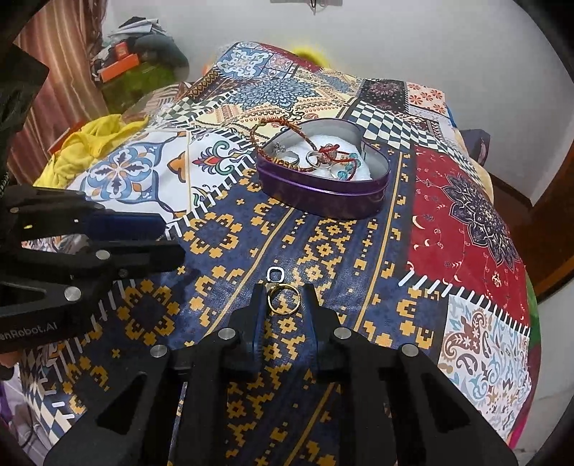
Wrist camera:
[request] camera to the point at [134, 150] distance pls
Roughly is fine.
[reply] 18 centimetres
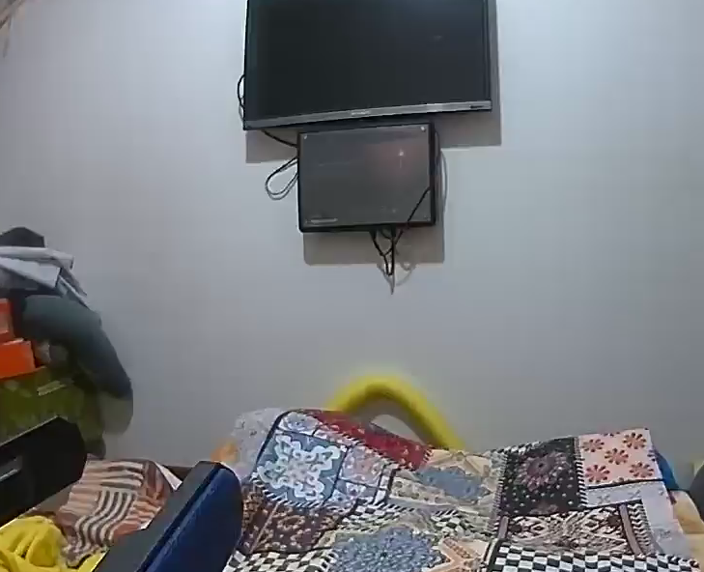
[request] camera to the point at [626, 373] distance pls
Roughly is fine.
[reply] 157 centimetres
